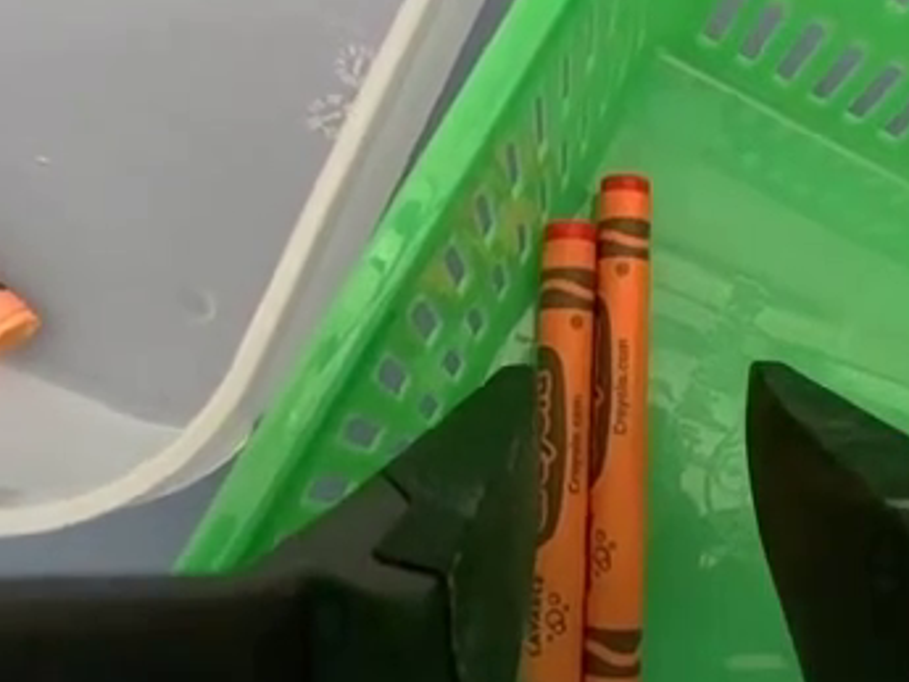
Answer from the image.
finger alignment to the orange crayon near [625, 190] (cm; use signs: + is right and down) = (-0.2, -2.1)
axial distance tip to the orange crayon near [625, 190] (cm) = 3.4
